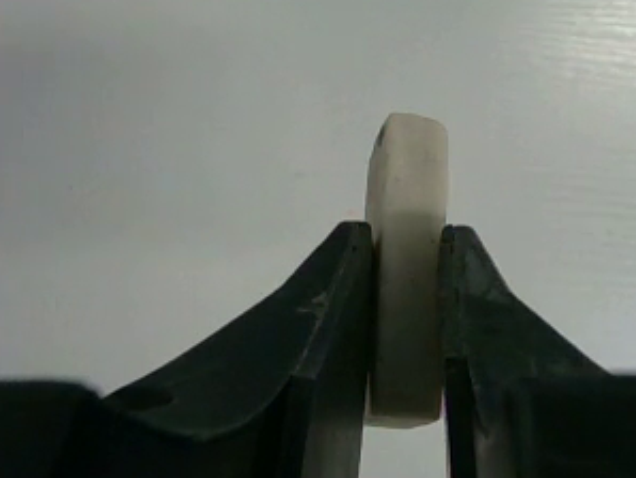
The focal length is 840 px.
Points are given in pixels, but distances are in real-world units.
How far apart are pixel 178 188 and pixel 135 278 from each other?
0.044 m

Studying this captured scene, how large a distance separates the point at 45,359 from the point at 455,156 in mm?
198

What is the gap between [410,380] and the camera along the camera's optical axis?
12.6cm

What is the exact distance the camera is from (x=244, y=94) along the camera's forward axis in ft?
1.129

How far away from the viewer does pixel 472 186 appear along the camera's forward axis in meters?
0.346

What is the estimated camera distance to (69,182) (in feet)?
1.188

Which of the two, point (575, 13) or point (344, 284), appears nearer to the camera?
point (344, 284)

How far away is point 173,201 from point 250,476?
308 mm

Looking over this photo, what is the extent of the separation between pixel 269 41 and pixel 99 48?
69 mm

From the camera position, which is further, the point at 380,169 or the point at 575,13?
the point at 575,13

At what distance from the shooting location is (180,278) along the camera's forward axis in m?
0.370

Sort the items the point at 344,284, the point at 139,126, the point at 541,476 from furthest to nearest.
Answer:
the point at 139,126 > the point at 344,284 > the point at 541,476

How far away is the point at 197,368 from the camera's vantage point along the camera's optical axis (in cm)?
8.8

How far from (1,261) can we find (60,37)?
9.9 centimetres

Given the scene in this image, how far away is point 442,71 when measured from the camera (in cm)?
33.4

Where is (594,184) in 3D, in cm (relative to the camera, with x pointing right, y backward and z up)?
(11.7, -34.1, 2.3)

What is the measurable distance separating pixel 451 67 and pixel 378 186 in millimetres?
200

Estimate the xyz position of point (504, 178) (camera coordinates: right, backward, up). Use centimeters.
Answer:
(7.9, -34.4, 2.6)

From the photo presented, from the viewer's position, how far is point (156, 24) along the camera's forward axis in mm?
339

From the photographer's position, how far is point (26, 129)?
0.357 meters

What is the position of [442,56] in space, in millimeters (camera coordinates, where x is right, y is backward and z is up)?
(51, -332, 74)

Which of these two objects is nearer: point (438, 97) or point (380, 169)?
point (380, 169)

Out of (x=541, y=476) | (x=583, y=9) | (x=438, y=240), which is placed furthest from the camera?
(x=583, y=9)
